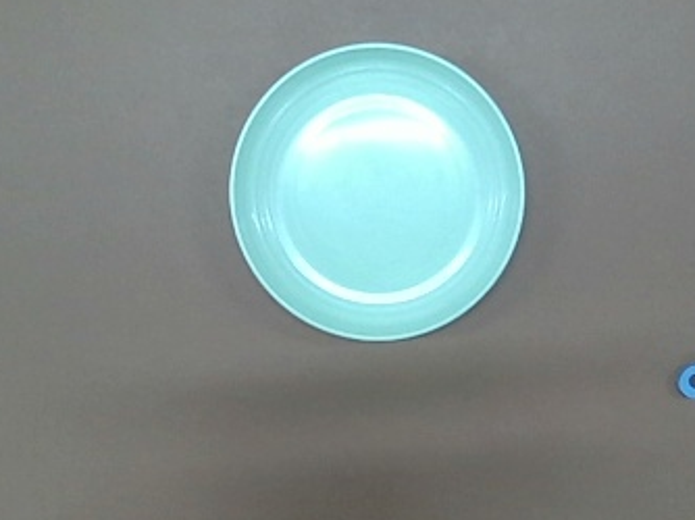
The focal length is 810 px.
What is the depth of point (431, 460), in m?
0.590
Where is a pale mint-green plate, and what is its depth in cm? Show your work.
Position in the image: (377, 171)
Edge pixels: (376, 44), (376, 340)
Span in pixels = 340 - 44 = 296 px
Physical span ≈ 19.6 cm
Depth = focal length × physical span / span in pixels = 810 × 19.6 / 296 = 53.6 cm
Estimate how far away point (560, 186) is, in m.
0.560
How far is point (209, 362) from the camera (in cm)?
57.9
